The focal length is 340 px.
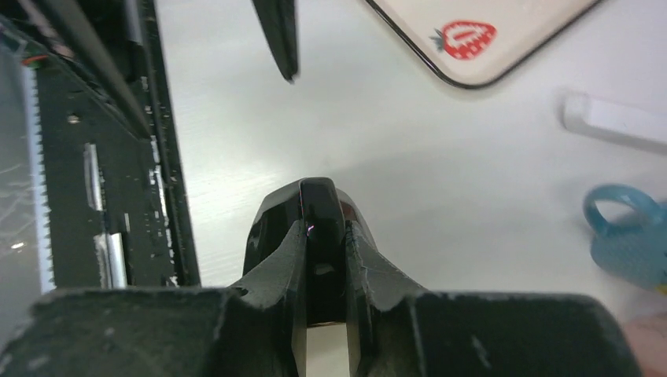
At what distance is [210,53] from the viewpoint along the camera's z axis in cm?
36.5

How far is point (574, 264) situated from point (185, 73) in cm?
43.2

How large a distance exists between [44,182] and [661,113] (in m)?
0.621

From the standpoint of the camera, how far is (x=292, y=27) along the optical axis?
12.7cm

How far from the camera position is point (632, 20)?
358mm

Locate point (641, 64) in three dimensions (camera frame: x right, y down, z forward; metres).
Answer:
(0.320, -0.130, 0.349)

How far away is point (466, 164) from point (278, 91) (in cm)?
20.4

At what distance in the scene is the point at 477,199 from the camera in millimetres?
327

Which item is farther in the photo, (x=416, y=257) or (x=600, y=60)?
(x=600, y=60)

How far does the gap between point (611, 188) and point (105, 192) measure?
0.439 m

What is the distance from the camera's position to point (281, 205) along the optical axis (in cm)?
18.0

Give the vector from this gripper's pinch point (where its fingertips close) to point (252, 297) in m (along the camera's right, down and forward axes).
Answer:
(-0.015, 0.005, -0.080)

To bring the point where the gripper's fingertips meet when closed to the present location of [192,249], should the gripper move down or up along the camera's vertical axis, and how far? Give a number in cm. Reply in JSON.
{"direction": "down", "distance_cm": 4.1}

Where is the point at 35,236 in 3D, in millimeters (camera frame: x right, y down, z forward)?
(-287, 46, 326)

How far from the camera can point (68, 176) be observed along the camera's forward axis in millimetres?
337

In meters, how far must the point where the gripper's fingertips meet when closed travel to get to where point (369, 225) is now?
0.180

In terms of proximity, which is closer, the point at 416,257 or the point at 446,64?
the point at 416,257

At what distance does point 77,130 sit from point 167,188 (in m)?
0.114

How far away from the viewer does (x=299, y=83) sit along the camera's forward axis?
35.5 cm

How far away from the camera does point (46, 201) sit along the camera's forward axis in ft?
1.093

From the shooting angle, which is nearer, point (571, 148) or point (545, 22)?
point (571, 148)

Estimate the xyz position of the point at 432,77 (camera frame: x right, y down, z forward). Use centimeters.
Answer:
(10.5, -11.7, 35.2)

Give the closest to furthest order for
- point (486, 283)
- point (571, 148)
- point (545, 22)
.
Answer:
1. point (486, 283)
2. point (571, 148)
3. point (545, 22)

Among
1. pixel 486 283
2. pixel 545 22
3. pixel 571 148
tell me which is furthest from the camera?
pixel 545 22

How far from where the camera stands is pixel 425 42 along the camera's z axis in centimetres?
35.7

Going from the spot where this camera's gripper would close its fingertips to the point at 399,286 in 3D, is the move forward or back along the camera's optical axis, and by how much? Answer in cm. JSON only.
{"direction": "back", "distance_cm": 7.2}

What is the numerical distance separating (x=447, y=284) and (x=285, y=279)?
26.6 cm
